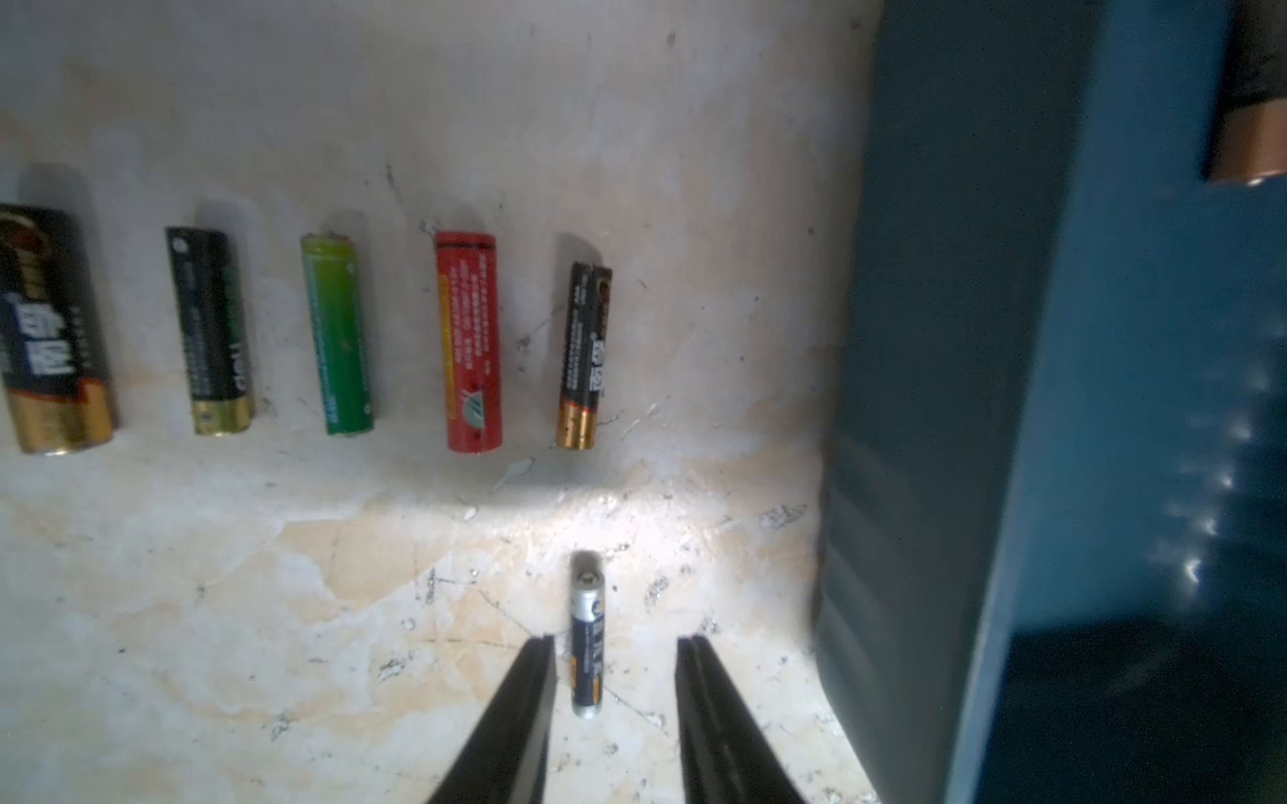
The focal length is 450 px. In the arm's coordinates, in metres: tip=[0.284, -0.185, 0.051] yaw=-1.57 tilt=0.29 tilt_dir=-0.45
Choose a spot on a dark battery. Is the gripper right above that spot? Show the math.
Dark battery: at (587, 581)
Where the gripper would land: (611, 557)
Gap right in the image: about -0.008 m
Gap up in the image: about -0.003 m
Image right, in the arm's axes = (cos(yaw), sin(yaw)) = (cos(-1.57), sin(-1.57)) = (0.001, -1.000)
Image up, in the arm's axes = (-sin(yaw), cos(yaw)) = (1.000, 0.001)
Move = gap right * image right + gap up * image up = -0.008 * (0.001, -1.000) + (-0.003) * (1.000, 0.001) = (-0.003, 0.008) m
Goal = tip + move = (0.284, -0.185) + (-0.003, 0.008) = (0.281, -0.177) m
Distance to move = sqrt((-0.003)^2 + 0.008^2) = 0.009 m
Lined up (within 0.02 m)? 0.009 < 0.02, so yes
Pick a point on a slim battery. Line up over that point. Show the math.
Slim battery: at (328, 249)
Where the gripper would land: (611, 557)
Gap right in the image: about -0.062 m
Gap up in the image: about 0.079 m
Image right, in the arm's axes = (cos(yaw), sin(yaw)) = (cos(-1.57), sin(-1.57)) = (0.001, -1.000)
Image up, in the arm's axes = (-sin(yaw), cos(yaw)) = (1.000, 0.001)
Move = gap right * image right + gap up * image up = -0.062 * (0.001, -1.000) + 0.079 * (1.000, 0.001) = (0.079, 0.062) m
Goal = tip + move = (0.284, -0.185) + (0.079, 0.062) = (0.363, -0.123) m
Distance to move = sqrt(0.079^2 + 0.062^2) = 0.100 m
Lined up already (within 0.02 m)? 0.100 >= 0.02, so no
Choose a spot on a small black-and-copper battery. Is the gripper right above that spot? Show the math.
Small black-and-copper battery: at (592, 277)
Where the gripper would land: (611, 557)
Gap right in the image: about -0.005 m
Gap up in the image: about 0.074 m
Image right, in the arm's axes = (cos(yaw), sin(yaw)) = (cos(-1.57), sin(-1.57)) = (0.001, -1.000)
Image up, in the arm's axes = (-sin(yaw), cos(yaw)) = (1.000, 0.001)
Move = gap right * image right + gap up * image up = -0.005 * (0.001, -1.000) + 0.074 * (1.000, 0.001) = (0.074, 0.005) m
Goal = tip + move = (0.284, -0.185) + (0.074, 0.005) = (0.358, -0.180) m
Distance to move = sqrt(0.074^2 + 0.005^2) = 0.074 m
Lined up (within 0.02 m)? 0.074 >= 0.02, so no
